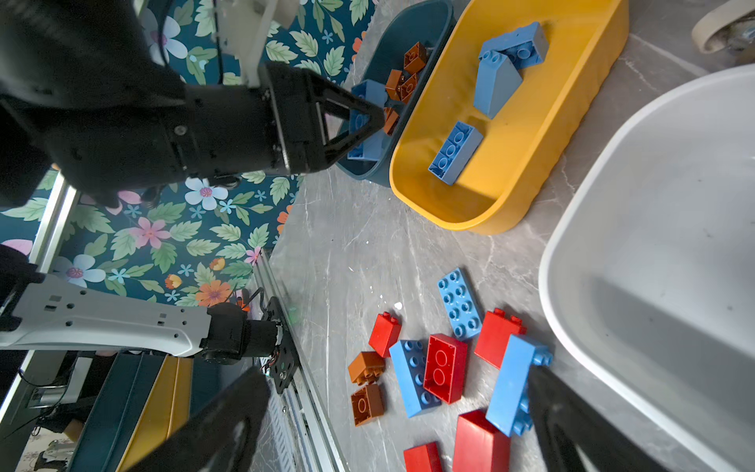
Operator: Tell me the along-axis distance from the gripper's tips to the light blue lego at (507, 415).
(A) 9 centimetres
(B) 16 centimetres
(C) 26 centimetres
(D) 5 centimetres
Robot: D
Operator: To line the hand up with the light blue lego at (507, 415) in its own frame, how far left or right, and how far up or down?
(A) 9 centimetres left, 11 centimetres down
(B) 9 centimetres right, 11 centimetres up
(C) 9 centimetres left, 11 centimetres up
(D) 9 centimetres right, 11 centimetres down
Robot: D
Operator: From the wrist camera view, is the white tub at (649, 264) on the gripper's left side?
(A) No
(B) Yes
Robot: A
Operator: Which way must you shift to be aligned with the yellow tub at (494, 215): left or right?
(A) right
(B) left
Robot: A
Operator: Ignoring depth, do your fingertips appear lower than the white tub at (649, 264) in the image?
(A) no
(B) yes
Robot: B
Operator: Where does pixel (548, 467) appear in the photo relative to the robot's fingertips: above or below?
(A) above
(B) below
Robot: B
